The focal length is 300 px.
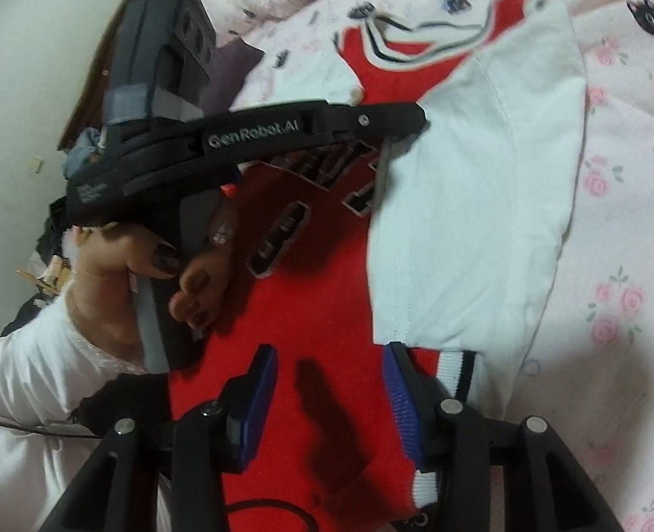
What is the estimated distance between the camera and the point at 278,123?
0.096m

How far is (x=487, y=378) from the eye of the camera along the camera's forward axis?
8.2 centimetres

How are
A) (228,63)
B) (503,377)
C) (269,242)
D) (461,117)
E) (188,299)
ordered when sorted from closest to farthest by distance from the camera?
1. (503,377)
2. (461,117)
3. (188,299)
4. (269,242)
5. (228,63)

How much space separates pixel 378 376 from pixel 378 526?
6.6 cm

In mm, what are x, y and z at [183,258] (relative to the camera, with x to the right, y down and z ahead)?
(-72, -4, 137)

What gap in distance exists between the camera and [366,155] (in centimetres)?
15.1

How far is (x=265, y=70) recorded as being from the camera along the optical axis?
33.4 centimetres

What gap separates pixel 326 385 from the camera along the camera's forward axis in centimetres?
12.0

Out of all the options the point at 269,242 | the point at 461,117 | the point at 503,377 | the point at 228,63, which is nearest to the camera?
the point at 503,377

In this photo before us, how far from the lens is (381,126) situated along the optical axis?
0.125 metres

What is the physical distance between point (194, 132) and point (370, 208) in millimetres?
85

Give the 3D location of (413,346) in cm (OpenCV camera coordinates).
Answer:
(3.2, 2.9, 10.2)

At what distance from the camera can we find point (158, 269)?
0.125m

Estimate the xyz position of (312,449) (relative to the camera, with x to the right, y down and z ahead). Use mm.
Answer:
(-7, 81, 114)

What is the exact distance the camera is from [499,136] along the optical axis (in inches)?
4.04

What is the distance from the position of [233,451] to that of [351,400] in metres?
0.059

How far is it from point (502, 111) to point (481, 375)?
0.358ft

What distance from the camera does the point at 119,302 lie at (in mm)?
140

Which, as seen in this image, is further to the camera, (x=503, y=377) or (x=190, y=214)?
(x=190, y=214)

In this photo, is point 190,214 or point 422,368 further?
point 190,214

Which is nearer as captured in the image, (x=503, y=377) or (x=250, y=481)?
(x=503, y=377)

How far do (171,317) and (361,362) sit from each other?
10.6cm

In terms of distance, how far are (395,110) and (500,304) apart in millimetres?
99
